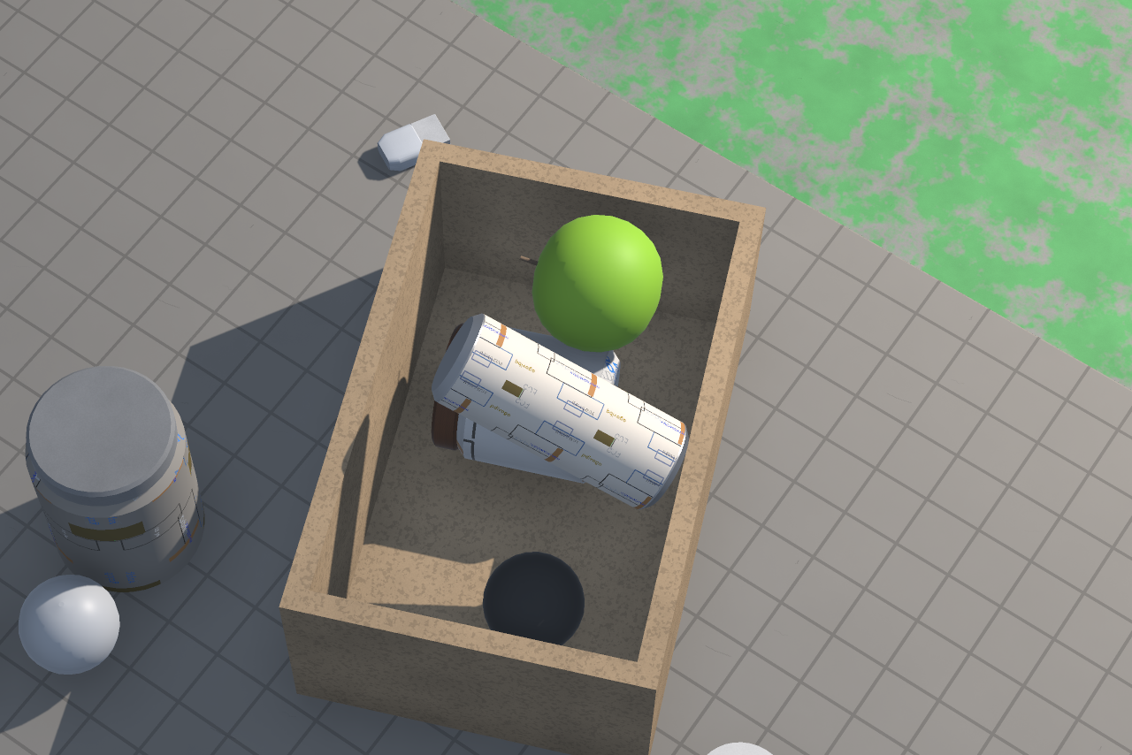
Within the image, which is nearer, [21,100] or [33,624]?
[33,624]

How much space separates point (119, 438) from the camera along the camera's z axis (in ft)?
4.513

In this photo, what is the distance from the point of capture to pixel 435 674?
1365 mm

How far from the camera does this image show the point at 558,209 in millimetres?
1484

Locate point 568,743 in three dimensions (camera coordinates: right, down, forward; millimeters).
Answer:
(1, 200, 1409)

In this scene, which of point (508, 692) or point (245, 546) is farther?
point (245, 546)

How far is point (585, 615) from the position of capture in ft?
4.794

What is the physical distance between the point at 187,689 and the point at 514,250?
0.323 m

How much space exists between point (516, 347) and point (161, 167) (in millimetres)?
356

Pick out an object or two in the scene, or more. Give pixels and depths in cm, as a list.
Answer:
- jar [115,478]: 136.4 cm
- plug [409,142]: 160.1 cm

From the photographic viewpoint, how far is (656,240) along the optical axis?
1.489 meters

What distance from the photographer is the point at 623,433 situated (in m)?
1.364

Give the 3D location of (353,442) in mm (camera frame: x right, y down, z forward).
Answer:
(-114, 35, 1381)

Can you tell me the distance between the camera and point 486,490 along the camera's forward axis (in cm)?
149.8

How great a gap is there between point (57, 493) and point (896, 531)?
0.479 m

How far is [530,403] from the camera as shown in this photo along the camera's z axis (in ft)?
4.439

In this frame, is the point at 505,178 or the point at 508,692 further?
the point at 505,178

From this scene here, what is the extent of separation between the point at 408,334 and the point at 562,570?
17.1 centimetres
